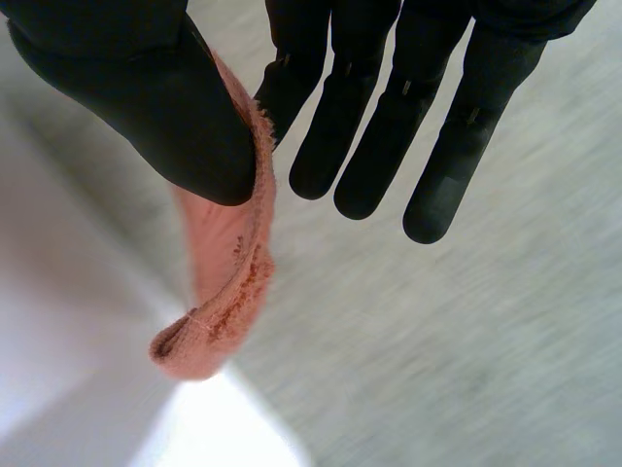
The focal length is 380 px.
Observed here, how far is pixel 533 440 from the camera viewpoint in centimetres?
53.0

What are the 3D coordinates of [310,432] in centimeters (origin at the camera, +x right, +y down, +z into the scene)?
(0.4, 29.6, 55.8)

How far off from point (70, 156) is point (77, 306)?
0.961 ft

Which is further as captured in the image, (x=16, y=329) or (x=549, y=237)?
(x=549, y=237)

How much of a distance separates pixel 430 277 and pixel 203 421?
33.4cm

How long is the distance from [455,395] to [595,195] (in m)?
0.33

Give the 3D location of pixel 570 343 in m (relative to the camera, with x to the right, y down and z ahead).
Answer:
(0.356, 0.153, 0.512)

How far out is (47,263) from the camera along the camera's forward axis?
0.41 meters

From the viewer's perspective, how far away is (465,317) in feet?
1.72

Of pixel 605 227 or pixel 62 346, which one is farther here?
pixel 605 227

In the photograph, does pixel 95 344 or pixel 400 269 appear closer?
pixel 95 344

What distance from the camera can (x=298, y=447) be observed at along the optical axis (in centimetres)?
52.9

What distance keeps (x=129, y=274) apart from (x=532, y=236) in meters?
0.54

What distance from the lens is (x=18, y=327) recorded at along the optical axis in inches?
12.61

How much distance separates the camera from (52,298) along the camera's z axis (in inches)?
14.72

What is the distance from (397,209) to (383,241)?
4.8 cm

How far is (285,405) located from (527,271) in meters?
0.39

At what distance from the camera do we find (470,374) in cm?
52.8

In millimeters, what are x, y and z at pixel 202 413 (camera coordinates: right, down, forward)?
(-114, 199, 414)

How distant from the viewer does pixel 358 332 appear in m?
0.55

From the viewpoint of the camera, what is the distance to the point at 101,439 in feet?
0.99
